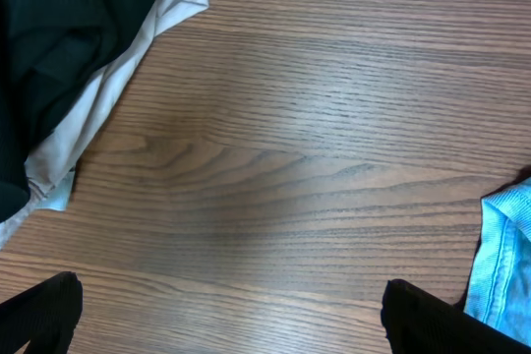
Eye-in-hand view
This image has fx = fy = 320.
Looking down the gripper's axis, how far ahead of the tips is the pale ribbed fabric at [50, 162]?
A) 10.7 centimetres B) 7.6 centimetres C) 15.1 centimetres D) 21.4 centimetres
A
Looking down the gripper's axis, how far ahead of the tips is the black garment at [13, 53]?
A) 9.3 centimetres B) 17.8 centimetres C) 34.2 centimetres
A
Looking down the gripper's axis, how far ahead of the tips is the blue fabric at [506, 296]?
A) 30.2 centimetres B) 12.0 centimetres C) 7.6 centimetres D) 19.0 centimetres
B
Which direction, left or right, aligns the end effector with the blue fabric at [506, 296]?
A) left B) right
B
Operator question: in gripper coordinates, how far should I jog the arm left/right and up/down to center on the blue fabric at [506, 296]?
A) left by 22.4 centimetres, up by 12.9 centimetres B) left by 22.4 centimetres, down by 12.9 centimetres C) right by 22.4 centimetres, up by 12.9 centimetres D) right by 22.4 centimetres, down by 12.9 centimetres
D
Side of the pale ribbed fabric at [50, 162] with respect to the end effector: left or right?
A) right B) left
B
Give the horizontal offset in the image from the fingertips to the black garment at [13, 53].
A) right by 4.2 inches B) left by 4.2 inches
B
